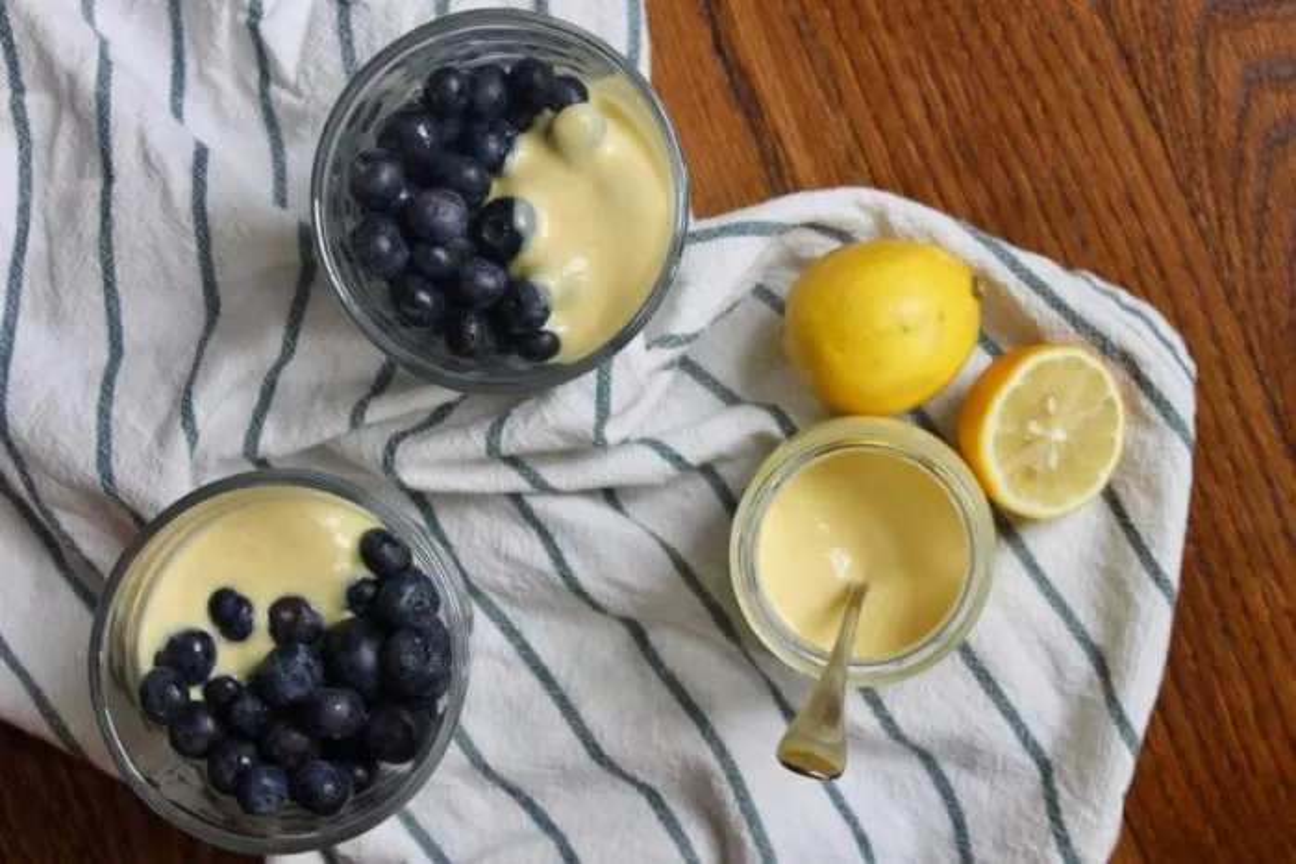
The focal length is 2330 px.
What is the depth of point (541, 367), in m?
0.727
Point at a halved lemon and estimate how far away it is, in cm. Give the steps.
Position in the image: (1043, 428)
Edge pixels: (1013, 511), (1074, 345)
Size in pixels = √((1074 - 1013)² + (511 - 345)²) = 177 px
Actual size ≈ 5.8 cm
Distance = focal length · actual size / size in pixels = 2330 · 5.8 / 177 = 76.4 cm
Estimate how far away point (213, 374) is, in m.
0.765
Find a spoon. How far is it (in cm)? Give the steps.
Position in the image: (824, 707)
Edge pixels: (806, 776), (861, 583)
Size in pixels = √((861 - 806)² + (776 - 583)²) = 201 px
Actual size ≈ 6.1 cm
Distance = focal length · actual size / size in pixels = 2330 · 6.1 / 201 = 70.7 cm
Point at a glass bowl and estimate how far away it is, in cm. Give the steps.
Position in the image: (397, 91)
Edge pixels: (411, 369), (530, 13)
Size in pixels = √((530 - 411)² + (369 - 13)²) = 375 px
Actual size ≈ 11.7 cm
Distance = focal length · actual size / size in pixels = 2330 · 11.7 / 375 = 72.7 cm
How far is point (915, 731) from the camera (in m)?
0.782
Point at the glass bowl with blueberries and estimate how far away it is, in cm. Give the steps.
Position in the image: (500, 202)
Edge pixels: (467, 13), (534, 391)
Size in pixels = √((534 - 467)² + (391 - 13)²) = 384 px
Actual size ≈ 11.8 cm
Distance = focal length · actual size / size in pixels = 2330 · 11.8 / 384 = 71.6 cm
